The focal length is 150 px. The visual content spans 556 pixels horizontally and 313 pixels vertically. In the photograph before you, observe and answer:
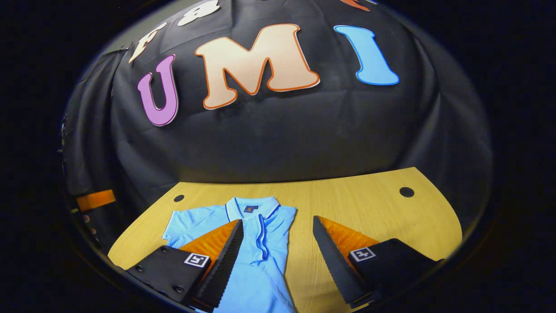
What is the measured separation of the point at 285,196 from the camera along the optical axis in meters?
0.442

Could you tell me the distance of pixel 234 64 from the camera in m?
0.333

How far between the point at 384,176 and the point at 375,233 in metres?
0.266

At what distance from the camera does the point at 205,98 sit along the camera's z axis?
0.382 meters

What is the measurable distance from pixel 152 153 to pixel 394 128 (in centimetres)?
93.6

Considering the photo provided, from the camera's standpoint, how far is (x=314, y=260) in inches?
8.50

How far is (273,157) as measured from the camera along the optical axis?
46.9 cm

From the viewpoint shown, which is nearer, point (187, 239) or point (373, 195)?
point (187, 239)

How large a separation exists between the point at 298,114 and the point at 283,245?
1.254 feet

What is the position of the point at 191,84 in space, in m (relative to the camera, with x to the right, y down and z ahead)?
(-0.283, -0.269, 0.356)

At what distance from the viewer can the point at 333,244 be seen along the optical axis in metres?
0.084

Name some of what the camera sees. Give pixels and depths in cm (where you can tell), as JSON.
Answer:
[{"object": "shirt", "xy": [257, 268]}, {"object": "tabletop", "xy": [179, 198], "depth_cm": 49.8}]

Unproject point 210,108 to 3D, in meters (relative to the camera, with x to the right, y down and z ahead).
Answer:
(-0.211, -0.174, 0.399)

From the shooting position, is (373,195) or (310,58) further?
(373,195)

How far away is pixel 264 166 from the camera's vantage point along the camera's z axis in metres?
0.492

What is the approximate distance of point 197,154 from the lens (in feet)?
1.656

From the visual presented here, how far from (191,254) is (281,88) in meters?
0.424

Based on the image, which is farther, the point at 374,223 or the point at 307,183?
the point at 307,183
